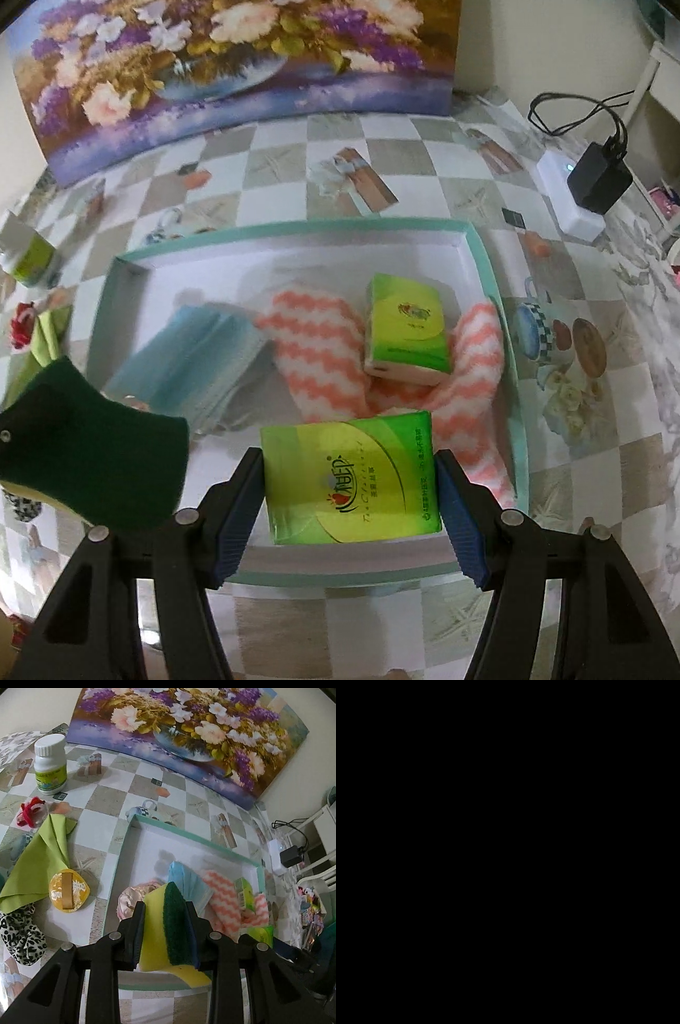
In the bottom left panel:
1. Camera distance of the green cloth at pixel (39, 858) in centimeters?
15.6
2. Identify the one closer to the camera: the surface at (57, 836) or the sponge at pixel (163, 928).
sponge at pixel (163, 928)
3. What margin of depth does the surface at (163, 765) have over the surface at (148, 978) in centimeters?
20.6
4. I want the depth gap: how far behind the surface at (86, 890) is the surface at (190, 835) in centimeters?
9.5
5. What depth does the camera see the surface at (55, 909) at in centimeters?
15.1
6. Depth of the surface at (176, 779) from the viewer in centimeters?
35.9
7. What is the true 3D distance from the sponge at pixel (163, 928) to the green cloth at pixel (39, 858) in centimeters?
18.2
